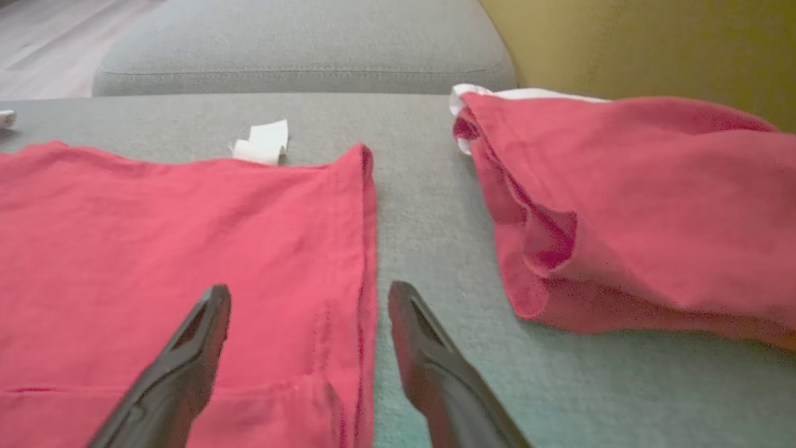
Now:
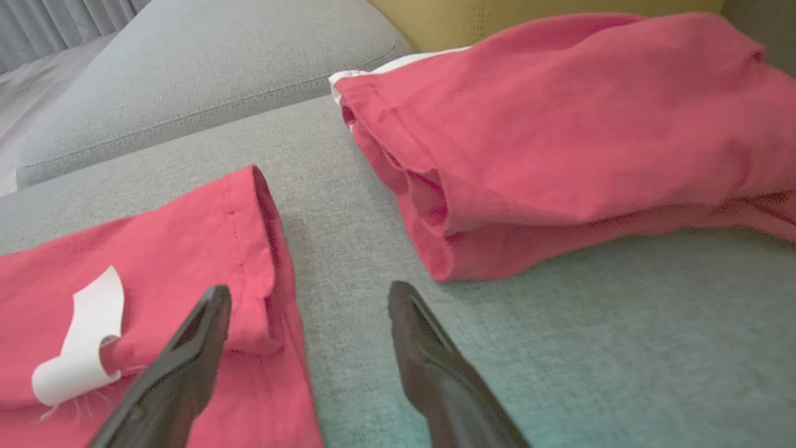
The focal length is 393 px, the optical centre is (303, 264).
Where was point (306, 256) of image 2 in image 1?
[394, 253]
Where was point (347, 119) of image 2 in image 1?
[459, 132]
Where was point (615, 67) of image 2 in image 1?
[742, 172]
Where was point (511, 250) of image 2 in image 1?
[599, 311]
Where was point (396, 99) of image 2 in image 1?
[525, 133]
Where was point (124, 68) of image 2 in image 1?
[225, 2]
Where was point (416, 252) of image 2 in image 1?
[502, 283]
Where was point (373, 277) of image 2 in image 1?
[455, 294]
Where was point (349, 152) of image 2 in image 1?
[449, 164]
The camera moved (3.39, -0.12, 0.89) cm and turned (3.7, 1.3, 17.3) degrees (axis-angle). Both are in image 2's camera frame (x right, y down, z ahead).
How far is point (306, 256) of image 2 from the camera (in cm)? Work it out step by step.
Match in image 1: (394, 253)
Lens distortion: small
With the camera's turn undone = (394, 253) rotated by (-3.7, -1.3, -17.3) degrees = (381, 253)
Shift in x = 381 - 306 = 75 px
Pixels from centre = 381 - 303 = 78 px
Depth = (focal length * move right - pixels from centre * move ahead) / shift = (393 * 3.39 - 78 * 0.89) / 75 = (1332.27 - 69.42) / 75 = 1262.85 / 75 = 16.8 cm
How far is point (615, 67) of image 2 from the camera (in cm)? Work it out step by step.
Match in image 1: (742, 172)
Lens distortion: too large to triangulate
Estimated depth ~ 14.4 cm
